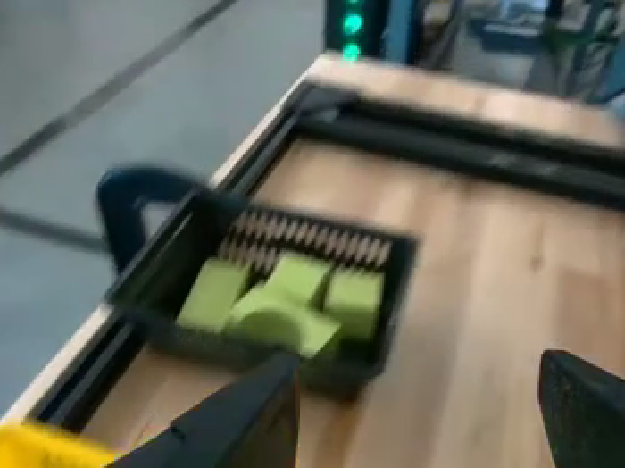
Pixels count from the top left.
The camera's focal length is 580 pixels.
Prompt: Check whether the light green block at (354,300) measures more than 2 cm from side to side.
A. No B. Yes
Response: B

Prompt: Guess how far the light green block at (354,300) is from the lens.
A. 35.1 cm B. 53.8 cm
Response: A

